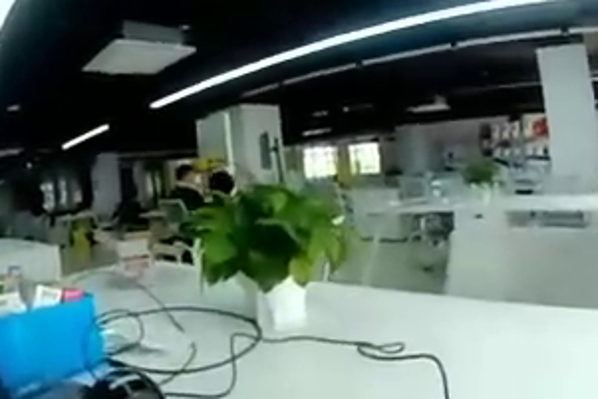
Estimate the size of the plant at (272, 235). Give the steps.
Physical size: about 29.6 cm
Edge pixels: (201, 248), (344, 224)
Apparent size = sqrt((344 - 201)^2 + (248 - 224)^2) = 145 px
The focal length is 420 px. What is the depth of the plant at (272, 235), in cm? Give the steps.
Distance = focal length * physical size / apparent size = 420 * 29.6 / 145 = 85.7 cm
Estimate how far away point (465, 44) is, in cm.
415.9
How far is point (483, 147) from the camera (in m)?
4.964
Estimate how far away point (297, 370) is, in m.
0.683
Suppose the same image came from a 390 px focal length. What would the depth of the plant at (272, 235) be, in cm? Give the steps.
Distance = focal length * physical size / apparent size = 390 * 29.6 / 145 = 79.6 cm
